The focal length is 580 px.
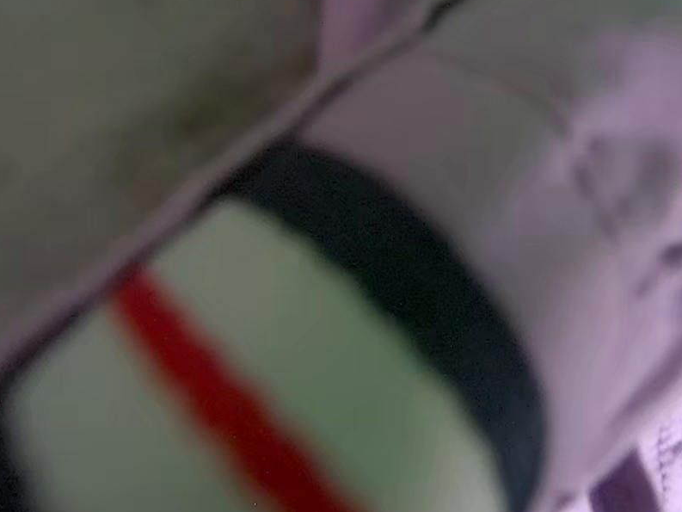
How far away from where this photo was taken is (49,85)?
41 millimetres

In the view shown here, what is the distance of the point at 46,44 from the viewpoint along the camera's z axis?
0.040 metres

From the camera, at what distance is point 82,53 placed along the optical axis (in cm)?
4.1

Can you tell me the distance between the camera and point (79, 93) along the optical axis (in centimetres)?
4.2

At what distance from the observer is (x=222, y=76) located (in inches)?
1.83

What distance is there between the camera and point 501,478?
59mm
